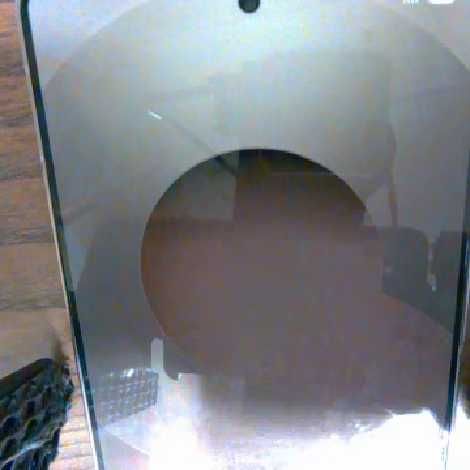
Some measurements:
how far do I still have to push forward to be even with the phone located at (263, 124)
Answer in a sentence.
The phone located at (263, 124) lies ahead of the gripper tips, along the gripper axis, by 1.1 centimetres.

